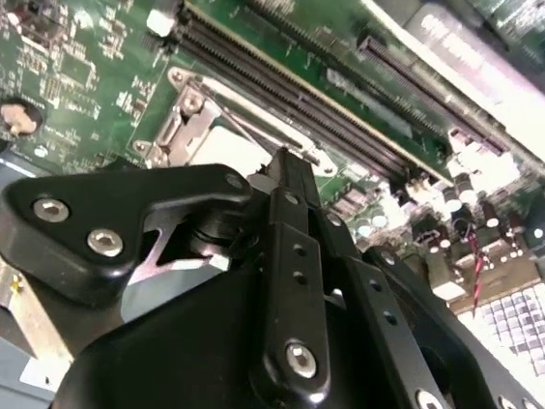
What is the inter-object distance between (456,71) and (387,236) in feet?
0.54

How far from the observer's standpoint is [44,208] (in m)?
0.07

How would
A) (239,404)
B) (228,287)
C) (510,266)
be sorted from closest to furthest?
(239,404) → (228,287) → (510,266)

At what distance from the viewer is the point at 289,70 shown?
0.462ft

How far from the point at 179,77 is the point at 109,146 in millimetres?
70

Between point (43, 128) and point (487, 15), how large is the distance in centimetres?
23.2

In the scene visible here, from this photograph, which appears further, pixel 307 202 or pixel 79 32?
pixel 79 32

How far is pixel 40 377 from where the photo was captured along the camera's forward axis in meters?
0.19

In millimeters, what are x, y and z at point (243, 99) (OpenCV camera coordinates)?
(-14, -52, 187)

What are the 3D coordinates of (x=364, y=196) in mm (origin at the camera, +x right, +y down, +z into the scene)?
(52, -4, 220)

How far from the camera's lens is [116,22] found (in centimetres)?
16.9

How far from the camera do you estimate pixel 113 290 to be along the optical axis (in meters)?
0.07

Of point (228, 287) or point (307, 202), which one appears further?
point (307, 202)

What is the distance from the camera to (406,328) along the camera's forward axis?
83 millimetres

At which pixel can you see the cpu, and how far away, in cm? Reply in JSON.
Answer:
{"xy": [232, 148], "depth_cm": 20.3}

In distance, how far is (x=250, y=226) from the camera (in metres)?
0.11

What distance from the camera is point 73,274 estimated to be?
0.219ft

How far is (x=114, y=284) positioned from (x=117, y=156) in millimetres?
176
